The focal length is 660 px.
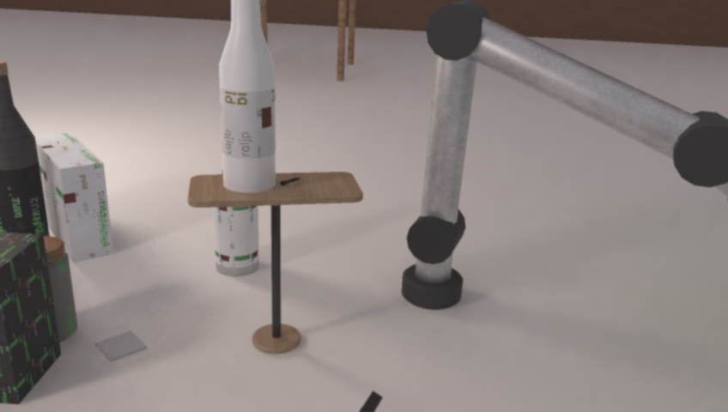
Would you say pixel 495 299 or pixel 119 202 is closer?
pixel 495 299

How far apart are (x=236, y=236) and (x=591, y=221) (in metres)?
0.699

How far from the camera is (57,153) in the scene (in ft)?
3.391

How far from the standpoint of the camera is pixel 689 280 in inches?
41.66

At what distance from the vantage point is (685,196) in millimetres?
1432

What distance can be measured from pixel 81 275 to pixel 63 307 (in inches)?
7.42

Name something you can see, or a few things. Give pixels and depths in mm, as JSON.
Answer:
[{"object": "tile", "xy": [120, 346], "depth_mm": 815}, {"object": "box", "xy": [75, 196], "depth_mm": 991}]

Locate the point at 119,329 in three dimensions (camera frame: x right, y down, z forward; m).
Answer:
(-0.319, 0.161, 0.855)

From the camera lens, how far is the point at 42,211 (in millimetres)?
1023

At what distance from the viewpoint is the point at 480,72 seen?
2807 mm

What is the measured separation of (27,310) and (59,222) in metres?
0.366

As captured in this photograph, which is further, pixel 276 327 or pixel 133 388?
pixel 276 327

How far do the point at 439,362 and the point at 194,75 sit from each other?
192.8cm

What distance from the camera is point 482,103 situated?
223.3 cm

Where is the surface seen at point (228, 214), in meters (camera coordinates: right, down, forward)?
(-0.199, 0.012, 0.965)

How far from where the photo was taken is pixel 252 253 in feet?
3.295

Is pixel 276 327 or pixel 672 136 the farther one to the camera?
pixel 276 327

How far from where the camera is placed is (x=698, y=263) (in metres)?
1.117
